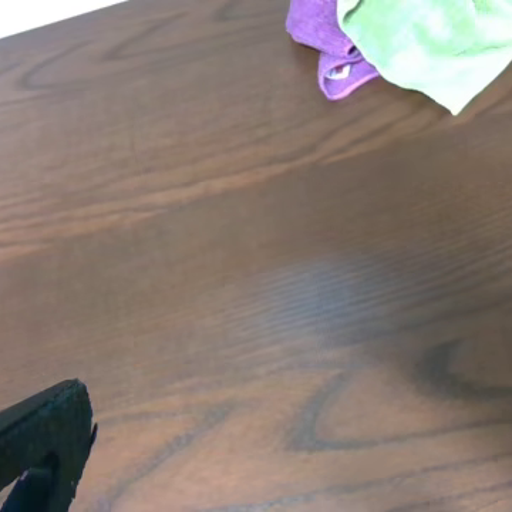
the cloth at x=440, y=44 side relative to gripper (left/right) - right
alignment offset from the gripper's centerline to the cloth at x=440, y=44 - right 0.115m and up 0.071m
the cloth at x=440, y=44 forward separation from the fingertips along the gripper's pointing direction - 0.390m
